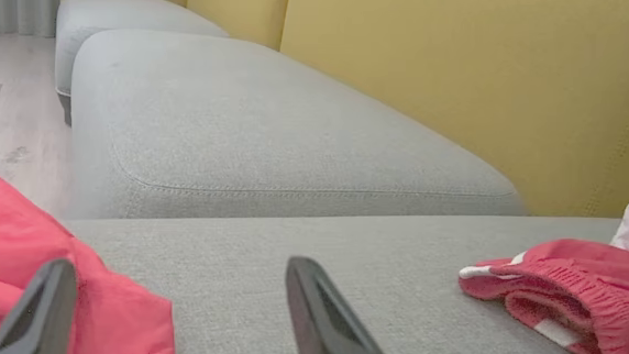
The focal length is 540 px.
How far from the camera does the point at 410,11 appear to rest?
111.7cm

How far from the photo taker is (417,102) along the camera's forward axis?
106.1 cm

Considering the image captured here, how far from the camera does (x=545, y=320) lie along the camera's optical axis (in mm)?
334

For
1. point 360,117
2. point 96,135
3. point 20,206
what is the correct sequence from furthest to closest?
point 360,117 → point 96,135 → point 20,206

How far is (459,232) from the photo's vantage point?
47.8cm

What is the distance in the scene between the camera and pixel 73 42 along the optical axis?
159.5 centimetres

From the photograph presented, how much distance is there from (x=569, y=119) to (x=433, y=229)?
0.411m

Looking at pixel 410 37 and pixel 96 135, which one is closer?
pixel 96 135

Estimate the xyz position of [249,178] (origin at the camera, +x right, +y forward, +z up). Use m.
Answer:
(-0.072, 0.604, -0.001)

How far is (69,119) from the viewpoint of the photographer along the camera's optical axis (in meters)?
1.698

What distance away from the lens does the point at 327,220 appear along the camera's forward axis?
45.4 centimetres

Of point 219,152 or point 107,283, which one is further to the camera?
point 219,152

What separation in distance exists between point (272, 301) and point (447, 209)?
17.46 inches

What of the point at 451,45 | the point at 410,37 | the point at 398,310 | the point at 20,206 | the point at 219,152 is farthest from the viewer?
the point at 410,37

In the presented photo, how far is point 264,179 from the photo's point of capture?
0.612 m

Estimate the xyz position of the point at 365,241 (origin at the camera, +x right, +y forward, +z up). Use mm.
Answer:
(37, 418, -48)

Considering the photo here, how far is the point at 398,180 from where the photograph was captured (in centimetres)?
68.7

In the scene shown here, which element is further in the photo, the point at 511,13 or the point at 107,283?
the point at 511,13

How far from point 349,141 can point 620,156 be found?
1.063ft

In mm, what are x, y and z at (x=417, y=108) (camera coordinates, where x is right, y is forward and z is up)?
(177, 1059, 121)

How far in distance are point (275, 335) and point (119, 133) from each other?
476 mm

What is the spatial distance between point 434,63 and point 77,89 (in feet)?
2.251

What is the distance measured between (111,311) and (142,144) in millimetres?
424
